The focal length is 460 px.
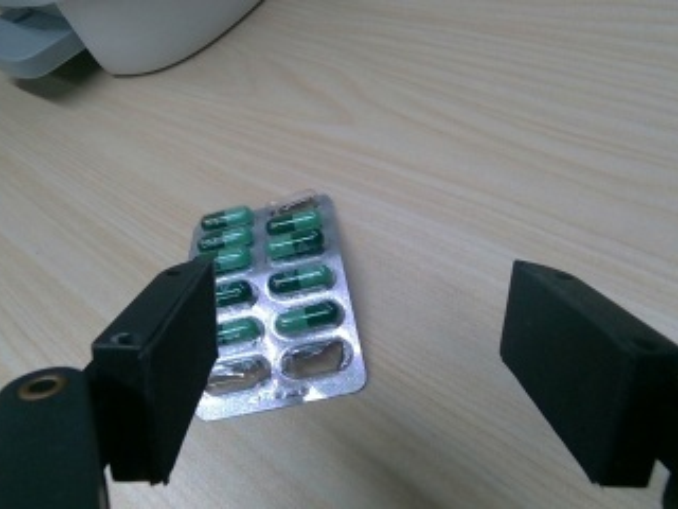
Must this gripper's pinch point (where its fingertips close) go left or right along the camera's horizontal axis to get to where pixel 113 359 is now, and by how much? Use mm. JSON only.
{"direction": "left", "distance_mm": 35}

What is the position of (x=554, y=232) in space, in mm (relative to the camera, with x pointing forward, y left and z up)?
(165, -75, 8)

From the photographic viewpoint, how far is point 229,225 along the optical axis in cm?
17.6

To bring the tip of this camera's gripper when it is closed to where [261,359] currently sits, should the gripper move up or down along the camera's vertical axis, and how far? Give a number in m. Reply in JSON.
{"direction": "down", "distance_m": 0.027}

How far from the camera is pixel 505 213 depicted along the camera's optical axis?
6.76 inches

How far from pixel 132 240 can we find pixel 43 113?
0.121 meters

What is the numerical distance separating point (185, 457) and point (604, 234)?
0.512ft

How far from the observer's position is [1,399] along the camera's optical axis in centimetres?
5.8

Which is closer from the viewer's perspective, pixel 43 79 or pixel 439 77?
pixel 439 77

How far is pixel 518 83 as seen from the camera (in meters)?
0.207

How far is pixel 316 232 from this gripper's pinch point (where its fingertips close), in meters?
0.048

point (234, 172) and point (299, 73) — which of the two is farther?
point (299, 73)

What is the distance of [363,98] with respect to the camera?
8.47 inches

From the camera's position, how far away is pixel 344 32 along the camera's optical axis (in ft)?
0.803

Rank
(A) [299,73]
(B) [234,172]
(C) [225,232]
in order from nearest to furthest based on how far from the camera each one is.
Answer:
(C) [225,232]
(B) [234,172]
(A) [299,73]

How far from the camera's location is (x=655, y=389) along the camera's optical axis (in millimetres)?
68

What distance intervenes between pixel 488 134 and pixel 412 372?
0.106m

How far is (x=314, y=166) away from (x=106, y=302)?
100 millimetres

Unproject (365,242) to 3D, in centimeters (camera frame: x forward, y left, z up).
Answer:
(17.3, -1.0, 0.4)

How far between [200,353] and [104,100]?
214mm

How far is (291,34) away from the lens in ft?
0.824

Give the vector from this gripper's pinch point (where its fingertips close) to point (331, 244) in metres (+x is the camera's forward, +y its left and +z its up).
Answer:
(0.047, 0.006, 0.010)

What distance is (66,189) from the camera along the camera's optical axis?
0.211 m

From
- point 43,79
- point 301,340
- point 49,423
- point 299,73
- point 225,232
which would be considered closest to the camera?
point 49,423

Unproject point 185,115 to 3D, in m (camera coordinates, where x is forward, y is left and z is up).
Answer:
(0.227, 0.077, 0.070)

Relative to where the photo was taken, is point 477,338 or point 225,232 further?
point 225,232

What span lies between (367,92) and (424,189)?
0.065m
